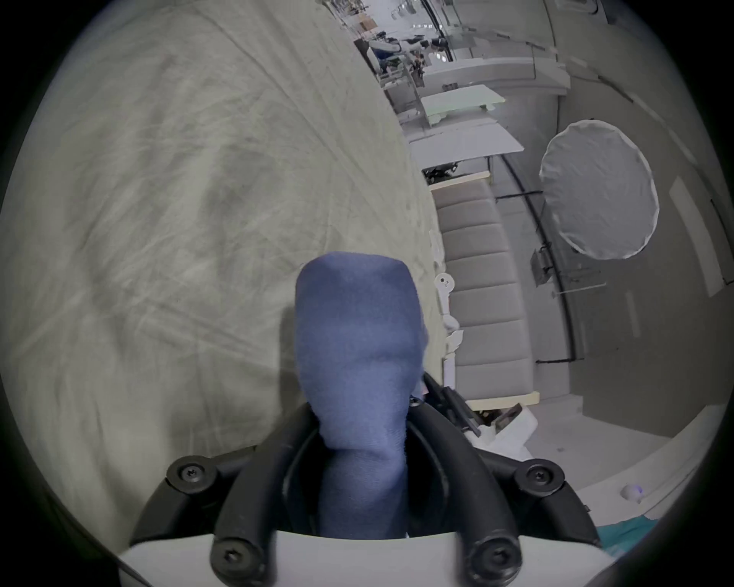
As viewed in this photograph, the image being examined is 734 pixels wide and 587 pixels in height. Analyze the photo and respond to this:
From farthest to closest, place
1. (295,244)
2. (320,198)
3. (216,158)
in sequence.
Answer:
(320,198), (295,244), (216,158)

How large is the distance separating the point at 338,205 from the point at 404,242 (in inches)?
8.22

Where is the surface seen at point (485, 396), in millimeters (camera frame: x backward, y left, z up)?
(-727, -472, -405)

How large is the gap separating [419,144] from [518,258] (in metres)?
5.04

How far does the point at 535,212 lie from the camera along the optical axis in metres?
5.64

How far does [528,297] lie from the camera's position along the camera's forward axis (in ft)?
17.17

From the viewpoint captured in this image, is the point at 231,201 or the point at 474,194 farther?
the point at 474,194

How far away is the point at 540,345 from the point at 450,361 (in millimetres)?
6020

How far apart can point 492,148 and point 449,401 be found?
307.0 cm

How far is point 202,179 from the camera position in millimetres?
65

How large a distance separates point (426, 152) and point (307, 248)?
127.19 inches

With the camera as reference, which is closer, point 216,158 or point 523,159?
point 216,158

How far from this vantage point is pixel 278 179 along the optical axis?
108 millimetres

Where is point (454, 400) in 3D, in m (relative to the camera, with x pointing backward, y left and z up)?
(-0.195, -0.090, -0.109)

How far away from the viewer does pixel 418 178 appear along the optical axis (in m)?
0.76

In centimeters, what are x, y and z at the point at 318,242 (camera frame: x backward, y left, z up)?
(-13.9, 3.2, 3.4)

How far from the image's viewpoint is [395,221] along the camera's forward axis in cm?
33.6

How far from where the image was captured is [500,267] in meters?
0.84

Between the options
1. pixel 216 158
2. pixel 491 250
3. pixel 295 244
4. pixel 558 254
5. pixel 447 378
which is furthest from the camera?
pixel 558 254

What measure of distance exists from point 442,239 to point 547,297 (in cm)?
624.3

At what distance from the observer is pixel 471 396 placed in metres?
0.75

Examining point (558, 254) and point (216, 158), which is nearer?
point (216, 158)

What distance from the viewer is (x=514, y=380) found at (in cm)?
69.6
